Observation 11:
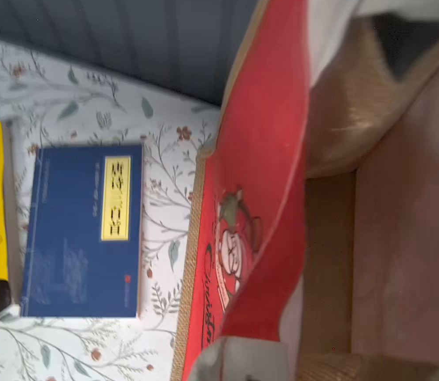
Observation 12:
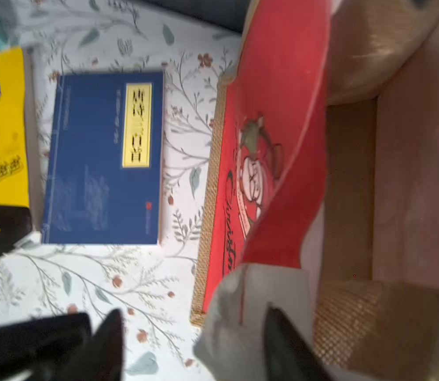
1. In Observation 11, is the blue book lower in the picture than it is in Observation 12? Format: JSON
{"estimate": "yes"}
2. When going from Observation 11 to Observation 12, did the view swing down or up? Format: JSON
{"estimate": "down"}
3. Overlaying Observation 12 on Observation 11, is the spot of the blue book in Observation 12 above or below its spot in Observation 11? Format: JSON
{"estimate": "above"}
